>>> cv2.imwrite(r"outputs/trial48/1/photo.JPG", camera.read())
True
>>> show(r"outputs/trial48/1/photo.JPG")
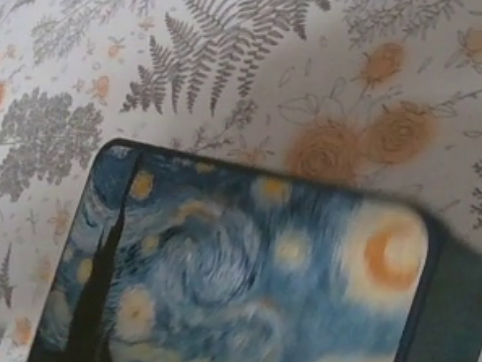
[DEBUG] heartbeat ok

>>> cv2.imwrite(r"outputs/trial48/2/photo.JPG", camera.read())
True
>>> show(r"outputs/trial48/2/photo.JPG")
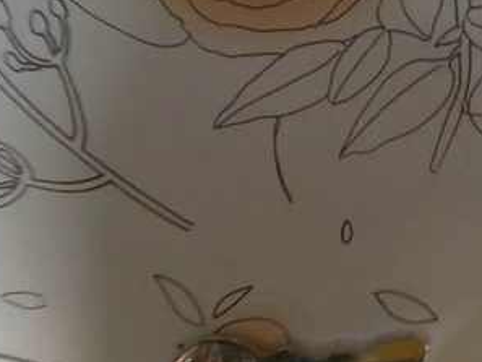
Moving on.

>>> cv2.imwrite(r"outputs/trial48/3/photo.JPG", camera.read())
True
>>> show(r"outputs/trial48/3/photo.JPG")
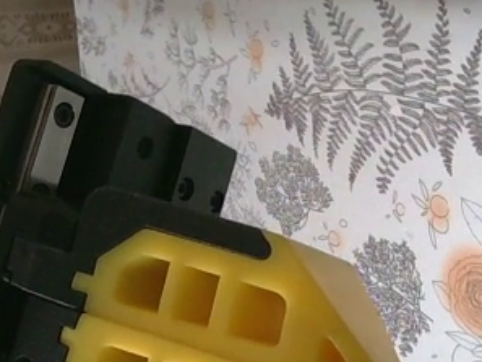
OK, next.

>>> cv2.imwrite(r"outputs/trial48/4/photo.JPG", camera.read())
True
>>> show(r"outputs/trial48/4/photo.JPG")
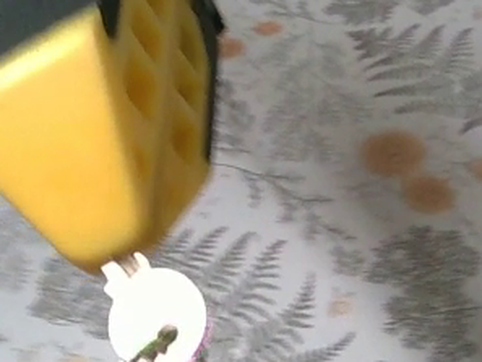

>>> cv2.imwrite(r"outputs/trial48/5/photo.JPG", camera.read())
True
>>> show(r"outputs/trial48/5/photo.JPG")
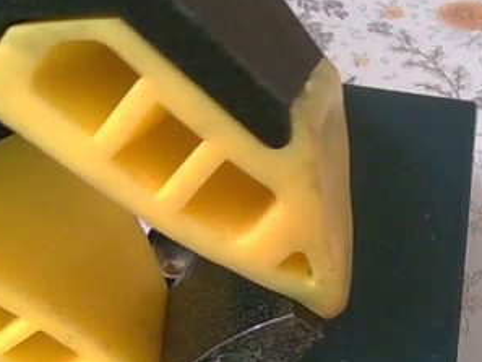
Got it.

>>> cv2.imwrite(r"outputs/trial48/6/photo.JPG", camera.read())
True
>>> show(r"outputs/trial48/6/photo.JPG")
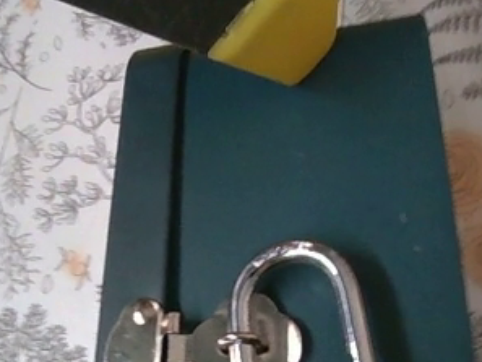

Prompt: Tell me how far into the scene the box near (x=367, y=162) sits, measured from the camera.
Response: 0.132m.

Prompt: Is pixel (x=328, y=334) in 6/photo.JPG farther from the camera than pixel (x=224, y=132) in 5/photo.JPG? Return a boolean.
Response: True

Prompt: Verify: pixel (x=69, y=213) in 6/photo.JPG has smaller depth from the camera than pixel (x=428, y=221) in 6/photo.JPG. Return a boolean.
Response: False

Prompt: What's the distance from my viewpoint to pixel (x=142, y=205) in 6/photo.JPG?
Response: 0.143m.

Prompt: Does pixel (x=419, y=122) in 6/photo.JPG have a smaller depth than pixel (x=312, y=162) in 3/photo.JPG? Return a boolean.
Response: True

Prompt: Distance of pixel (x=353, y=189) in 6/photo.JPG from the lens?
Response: 0.131m.

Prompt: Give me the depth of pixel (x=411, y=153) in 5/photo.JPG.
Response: 0.173m.

